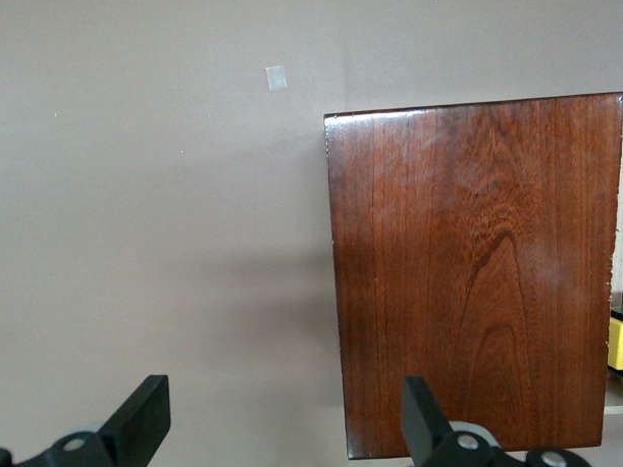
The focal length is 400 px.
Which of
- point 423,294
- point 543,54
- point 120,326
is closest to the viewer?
point 423,294

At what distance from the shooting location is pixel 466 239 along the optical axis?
356 millimetres

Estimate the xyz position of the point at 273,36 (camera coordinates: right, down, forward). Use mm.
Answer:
(-50, -261, 522)

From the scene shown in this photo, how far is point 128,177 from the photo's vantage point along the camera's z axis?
55.9 centimetres

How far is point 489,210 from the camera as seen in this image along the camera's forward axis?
0.351 m

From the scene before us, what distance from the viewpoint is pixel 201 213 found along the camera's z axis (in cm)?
56.7

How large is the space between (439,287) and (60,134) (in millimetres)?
540

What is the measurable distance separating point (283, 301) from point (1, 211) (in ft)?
1.420

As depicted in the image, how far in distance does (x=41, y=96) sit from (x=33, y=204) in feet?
0.502

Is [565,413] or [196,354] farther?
[196,354]

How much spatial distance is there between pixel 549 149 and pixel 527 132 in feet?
0.081

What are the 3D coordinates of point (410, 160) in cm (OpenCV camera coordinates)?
(8.6, -6.3, 34.4)

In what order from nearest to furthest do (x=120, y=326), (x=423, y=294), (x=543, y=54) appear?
(x=423, y=294)
(x=543, y=54)
(x=120, y=326)

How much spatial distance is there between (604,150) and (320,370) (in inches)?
18.01

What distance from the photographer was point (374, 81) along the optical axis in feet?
1.739

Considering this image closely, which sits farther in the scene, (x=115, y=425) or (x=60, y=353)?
(x=60, y=353)

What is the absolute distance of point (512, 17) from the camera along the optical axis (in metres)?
0.513

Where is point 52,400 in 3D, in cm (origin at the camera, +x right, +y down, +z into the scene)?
(-41.4, 26.7, 62.4)

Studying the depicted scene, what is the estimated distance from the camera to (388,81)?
1.738ft

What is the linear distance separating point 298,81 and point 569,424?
0.502 meters

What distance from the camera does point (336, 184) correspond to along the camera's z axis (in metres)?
0.349

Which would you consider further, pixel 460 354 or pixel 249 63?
pixel 249 63

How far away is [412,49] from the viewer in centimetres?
52.2
